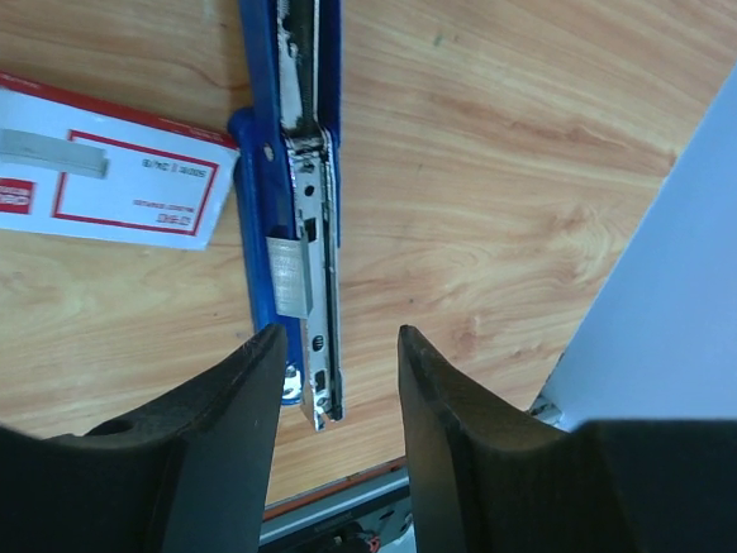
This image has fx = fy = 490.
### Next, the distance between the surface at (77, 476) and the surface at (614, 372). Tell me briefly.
Close to 22.0 inches.

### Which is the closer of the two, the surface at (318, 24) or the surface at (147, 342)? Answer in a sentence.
The surface at (318, 24) is the nearer one.

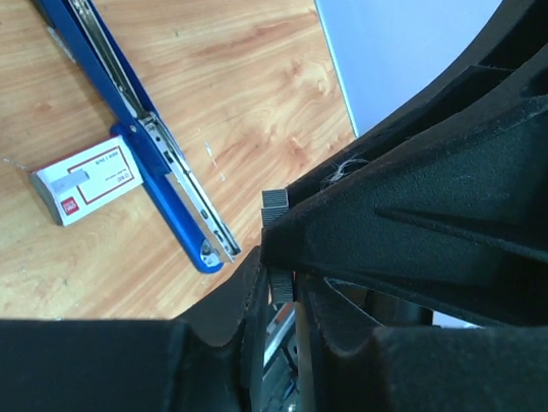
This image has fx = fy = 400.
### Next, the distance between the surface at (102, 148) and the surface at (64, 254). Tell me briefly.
Close to 3.0 inches.

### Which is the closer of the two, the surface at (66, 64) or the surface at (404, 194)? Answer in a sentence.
The surface at (404, 194) is the nearer one.

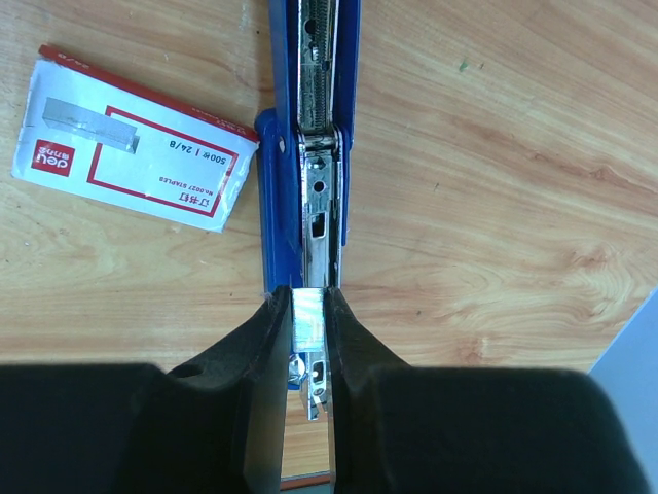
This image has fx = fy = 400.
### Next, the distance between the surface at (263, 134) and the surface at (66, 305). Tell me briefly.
Close to 4.2 inches.

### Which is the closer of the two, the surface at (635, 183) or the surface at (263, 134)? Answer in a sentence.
The surface at (263, 134) is the nearer one.

